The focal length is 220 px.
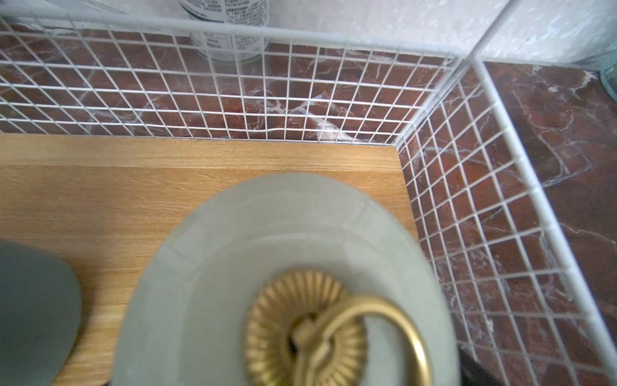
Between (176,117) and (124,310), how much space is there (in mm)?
127

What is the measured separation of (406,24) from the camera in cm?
24.4

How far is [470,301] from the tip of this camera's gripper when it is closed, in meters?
0.123

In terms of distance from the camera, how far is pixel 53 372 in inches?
3.68

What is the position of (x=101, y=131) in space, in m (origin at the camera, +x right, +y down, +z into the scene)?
(-0.145, -0.043, 0.157)

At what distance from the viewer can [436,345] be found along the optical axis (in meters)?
0.046

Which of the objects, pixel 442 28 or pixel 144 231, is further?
pixel 442 28

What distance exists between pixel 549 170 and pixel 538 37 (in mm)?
190

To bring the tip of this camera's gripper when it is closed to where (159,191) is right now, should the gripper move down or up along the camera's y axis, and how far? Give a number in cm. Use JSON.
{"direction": "up", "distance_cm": 5.3}

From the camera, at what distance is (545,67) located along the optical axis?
0.833 ft

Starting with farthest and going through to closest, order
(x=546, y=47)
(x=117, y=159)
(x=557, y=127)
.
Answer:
(x=546, y=47) > (x=557, y=127) > (x=117, y=159)

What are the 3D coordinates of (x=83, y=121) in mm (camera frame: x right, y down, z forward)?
(-160, -51, 158)

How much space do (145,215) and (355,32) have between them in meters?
0.266

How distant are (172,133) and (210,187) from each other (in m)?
0.059

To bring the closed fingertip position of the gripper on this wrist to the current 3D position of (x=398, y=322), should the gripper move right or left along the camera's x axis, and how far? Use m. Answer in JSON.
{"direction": "right", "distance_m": 0.018}

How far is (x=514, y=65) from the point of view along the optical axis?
24.9 cm

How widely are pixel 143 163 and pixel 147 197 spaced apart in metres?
0.023

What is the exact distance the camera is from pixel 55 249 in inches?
4.66

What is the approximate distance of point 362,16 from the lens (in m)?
0.234

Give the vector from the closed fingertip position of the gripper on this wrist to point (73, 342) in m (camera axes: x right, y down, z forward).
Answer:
(-0.106, 0.013, 0.005)

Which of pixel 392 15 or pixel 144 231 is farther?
pixel 392 15

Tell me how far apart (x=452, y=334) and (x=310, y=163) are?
4.74 inches

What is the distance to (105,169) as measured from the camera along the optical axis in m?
0.138

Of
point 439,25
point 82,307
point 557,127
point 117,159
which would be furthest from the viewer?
point 439,25

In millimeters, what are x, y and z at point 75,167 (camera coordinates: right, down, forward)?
(-143, -16, 137)

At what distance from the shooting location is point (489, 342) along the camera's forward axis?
0.136m

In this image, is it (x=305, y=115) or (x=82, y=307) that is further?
(x=305, y=115)
